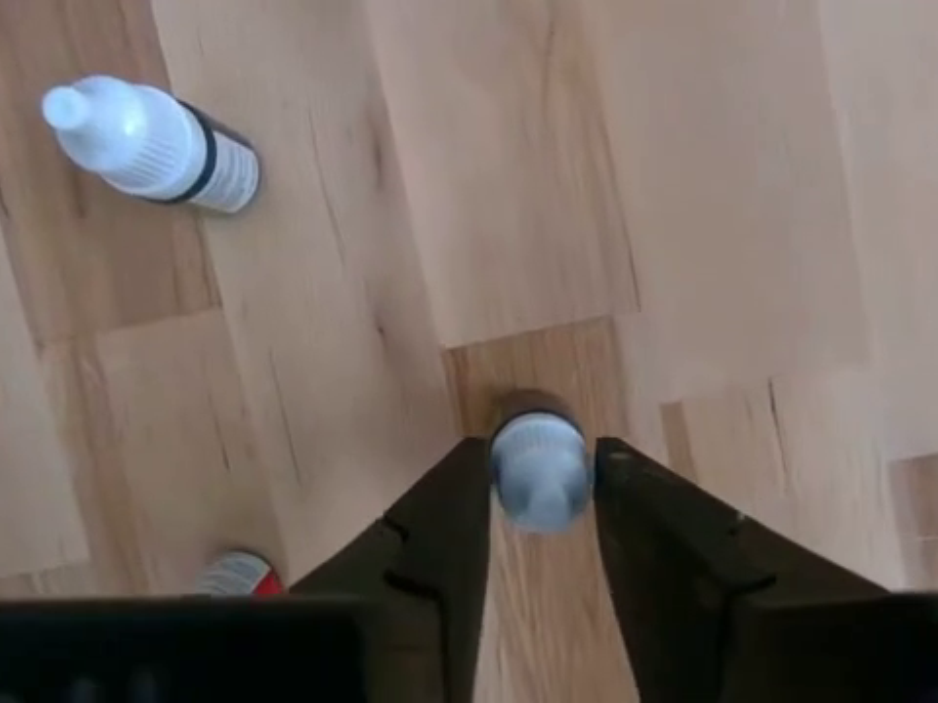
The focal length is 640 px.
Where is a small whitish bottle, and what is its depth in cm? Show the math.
Position in the image: (170, 157)
Opposite edges: (126, 193), (173, 99)
Span in pixels = √((173 - 126)² + (193 - 99)²) = 105 px
True span ≈ 1.7 cm
Distance from the camera = focal length · true span / span in pixels = 640 · 1.7 / 105 = 10.4 cm
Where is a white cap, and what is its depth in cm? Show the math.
Position in the image: (540, 461)
Opposite edges: (528, 415), (555, 529)
Span in pixels = √((555 - 528)² + (529 - 415)²) = 117 px
True span ≈ 2.0 cm
Distance from the camera = focal length · true span / span in pixels = 640 · 2.0 / 117 = 10.9 cm
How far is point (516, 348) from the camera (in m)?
0.136
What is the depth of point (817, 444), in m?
0.137
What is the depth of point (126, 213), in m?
0.135
